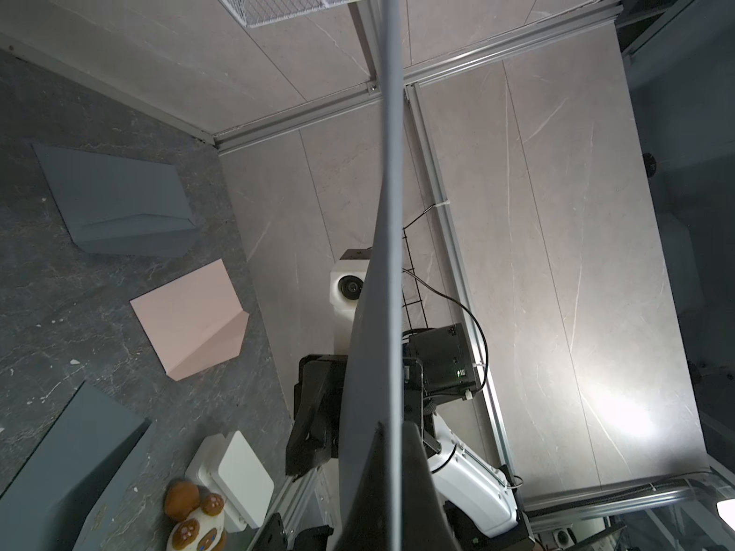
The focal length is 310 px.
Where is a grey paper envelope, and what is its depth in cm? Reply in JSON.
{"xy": [120, 199], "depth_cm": 45.2}
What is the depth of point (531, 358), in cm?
76.2
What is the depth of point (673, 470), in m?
0.741
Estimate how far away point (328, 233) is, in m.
0.796
